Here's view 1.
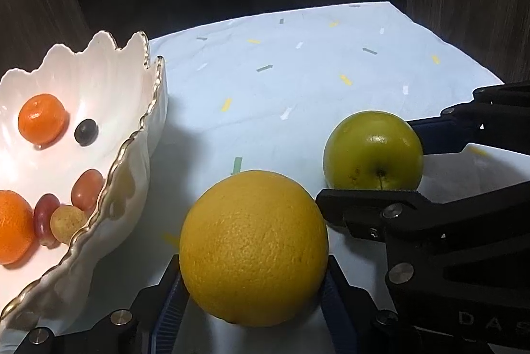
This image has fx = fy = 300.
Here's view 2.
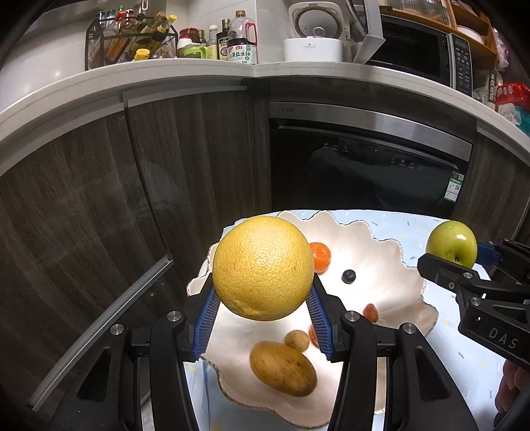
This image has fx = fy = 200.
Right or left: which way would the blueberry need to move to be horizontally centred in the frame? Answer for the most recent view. Left.
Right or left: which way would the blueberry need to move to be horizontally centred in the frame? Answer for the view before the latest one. Right.
